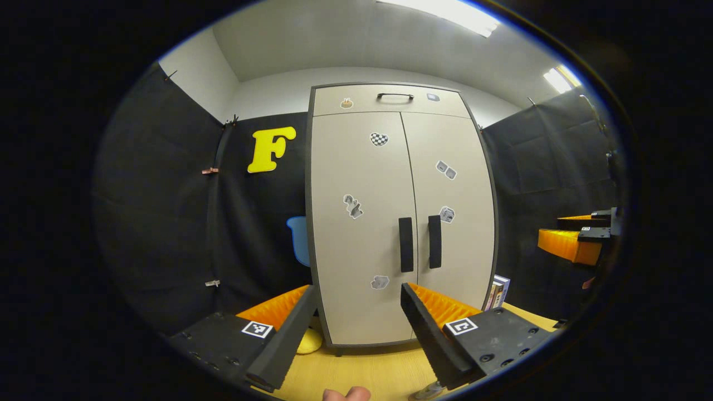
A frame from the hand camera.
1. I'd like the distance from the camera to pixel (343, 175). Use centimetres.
The camera is 44.0 centimetres from pixel (343, 175).
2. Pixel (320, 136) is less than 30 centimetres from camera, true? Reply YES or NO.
NO
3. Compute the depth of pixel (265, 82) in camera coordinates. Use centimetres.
115.2 centimetres from the camera.
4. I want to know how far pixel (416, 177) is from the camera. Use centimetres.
The camera is 43.3 centimetres from pixel (416, 177).
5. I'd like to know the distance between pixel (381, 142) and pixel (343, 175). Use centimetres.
Estimated: 14.6 centimetres.
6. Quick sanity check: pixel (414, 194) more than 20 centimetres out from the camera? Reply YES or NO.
YES
